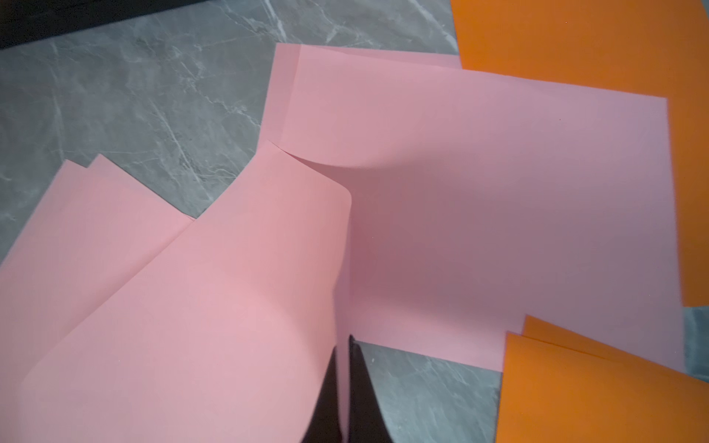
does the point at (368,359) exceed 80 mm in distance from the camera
Yes.

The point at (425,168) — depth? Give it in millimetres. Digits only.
196

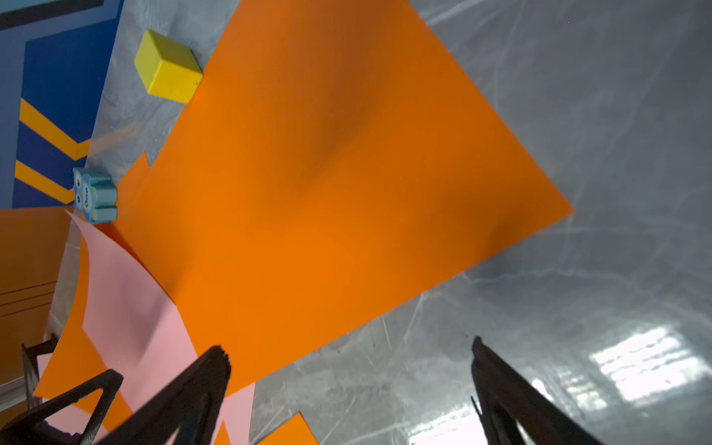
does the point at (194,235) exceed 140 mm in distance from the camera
Yes.

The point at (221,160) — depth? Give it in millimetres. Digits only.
200

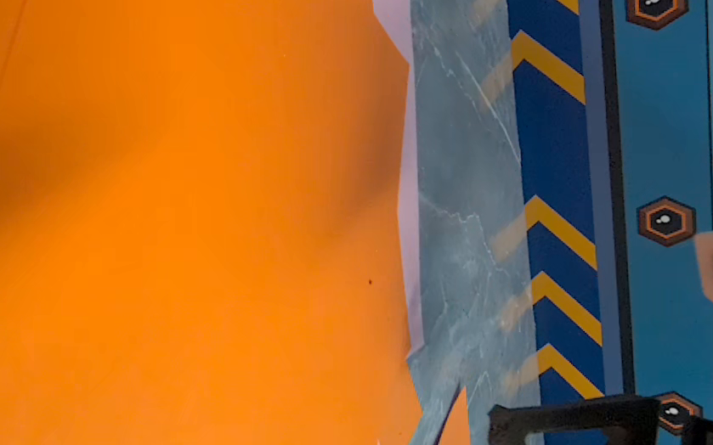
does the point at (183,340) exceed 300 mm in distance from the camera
No.

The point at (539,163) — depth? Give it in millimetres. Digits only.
685

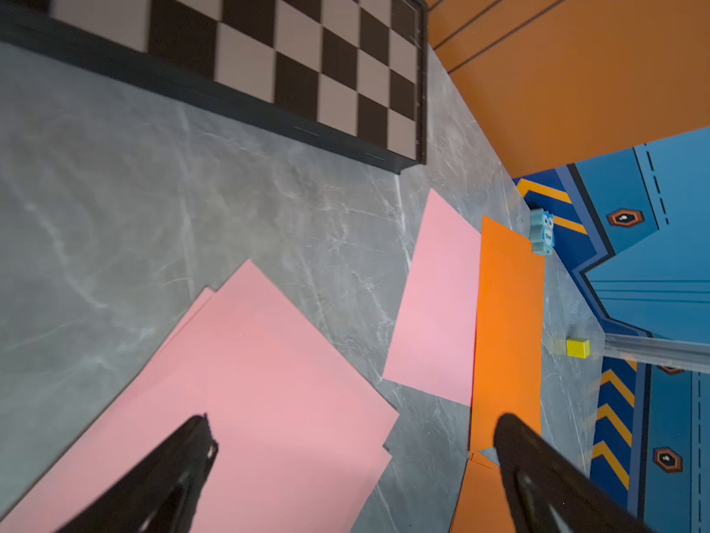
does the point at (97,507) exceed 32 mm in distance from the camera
Yes.

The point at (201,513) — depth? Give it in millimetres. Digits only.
201

